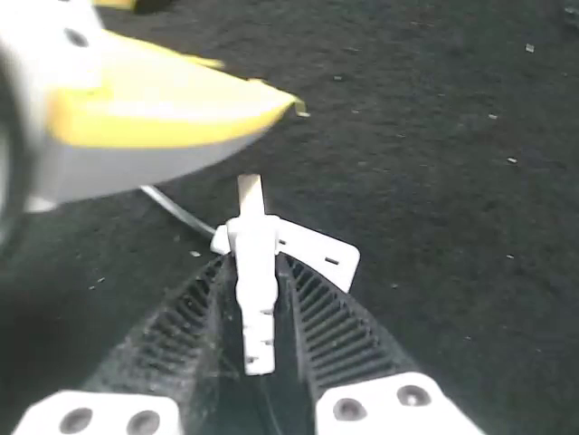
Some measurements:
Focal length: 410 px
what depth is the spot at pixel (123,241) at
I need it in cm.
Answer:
17.4 cm
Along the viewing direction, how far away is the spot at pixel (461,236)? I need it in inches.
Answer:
7.1 in
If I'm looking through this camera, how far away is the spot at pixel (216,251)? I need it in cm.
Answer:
17.1 cm
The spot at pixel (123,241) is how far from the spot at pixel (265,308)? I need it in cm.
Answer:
8.7 cm
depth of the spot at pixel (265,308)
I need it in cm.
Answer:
11.6 cm
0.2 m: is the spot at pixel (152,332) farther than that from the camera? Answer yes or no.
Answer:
no
